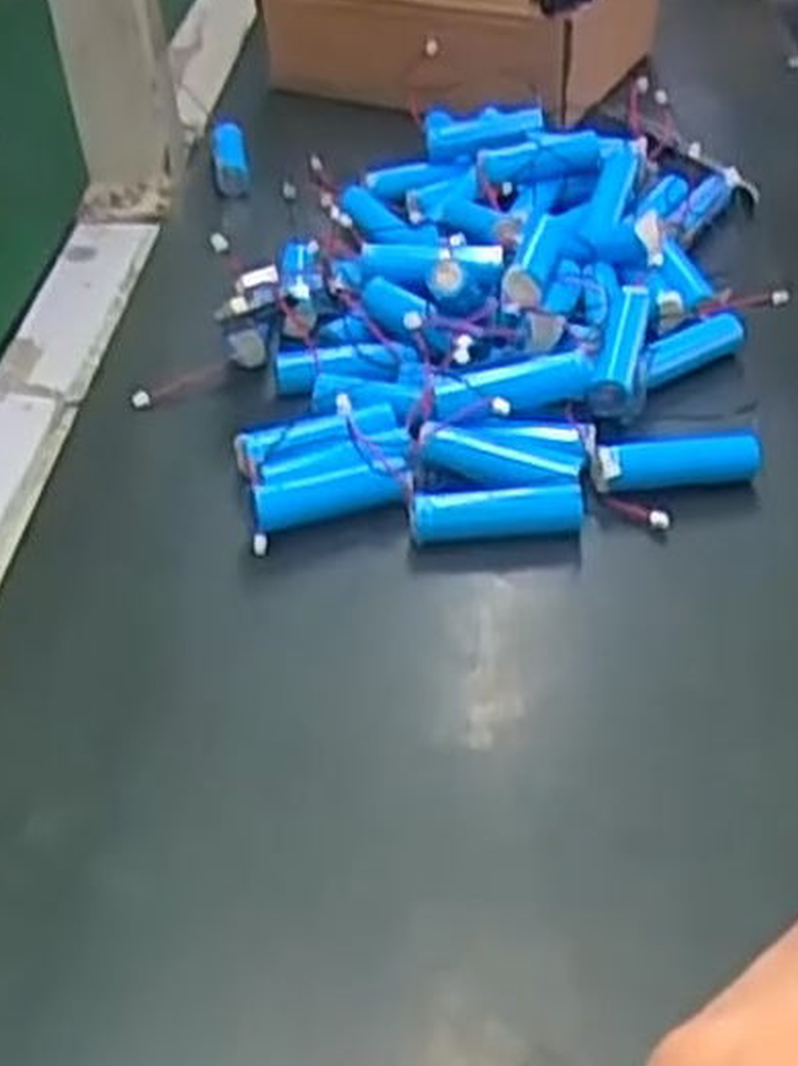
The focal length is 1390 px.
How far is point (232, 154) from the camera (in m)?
0.615
